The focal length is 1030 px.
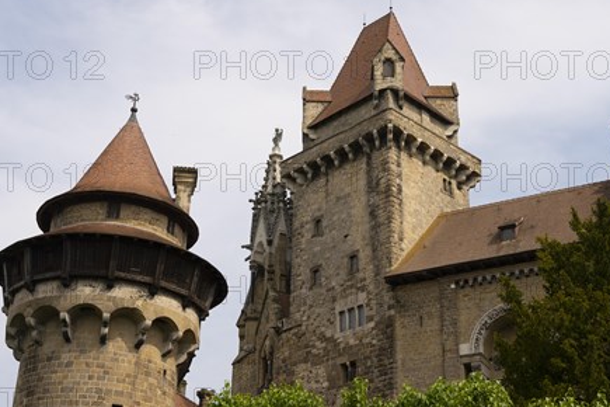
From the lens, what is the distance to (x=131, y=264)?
102 ft

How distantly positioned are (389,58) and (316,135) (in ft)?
15.8

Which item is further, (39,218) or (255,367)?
(255,367)

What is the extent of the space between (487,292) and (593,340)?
14407 mm

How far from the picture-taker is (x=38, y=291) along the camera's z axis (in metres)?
31.2

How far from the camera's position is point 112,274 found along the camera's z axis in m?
30.7

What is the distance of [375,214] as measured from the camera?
134ft

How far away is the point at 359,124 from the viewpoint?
1682 inches

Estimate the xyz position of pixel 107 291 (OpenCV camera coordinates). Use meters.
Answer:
(-5.87, 2.60, 30.68)

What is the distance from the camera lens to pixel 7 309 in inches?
1282

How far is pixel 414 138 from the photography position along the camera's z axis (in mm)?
42092

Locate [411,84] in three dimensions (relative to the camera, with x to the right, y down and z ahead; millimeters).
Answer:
(4675, -5198, 45057)

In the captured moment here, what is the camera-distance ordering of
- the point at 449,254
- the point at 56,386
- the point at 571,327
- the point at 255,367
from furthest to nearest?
the point at 255,367
the point at 449,254
the point at 56,386
the point at 571,327

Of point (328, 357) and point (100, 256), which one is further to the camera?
point (328, 357)

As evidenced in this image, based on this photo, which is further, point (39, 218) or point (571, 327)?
point (39, 218)

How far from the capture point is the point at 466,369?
117 ft

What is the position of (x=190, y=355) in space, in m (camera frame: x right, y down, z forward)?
(-3.69, 4.88, 33.05)

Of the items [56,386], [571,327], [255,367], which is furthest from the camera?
[255,367]

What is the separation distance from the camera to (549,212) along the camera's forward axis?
3853 cm

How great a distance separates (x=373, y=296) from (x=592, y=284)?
51.9 ft

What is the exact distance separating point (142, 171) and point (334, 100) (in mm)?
14367

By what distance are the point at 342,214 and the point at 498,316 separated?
9070 millimetres

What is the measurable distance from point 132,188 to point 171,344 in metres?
5.21
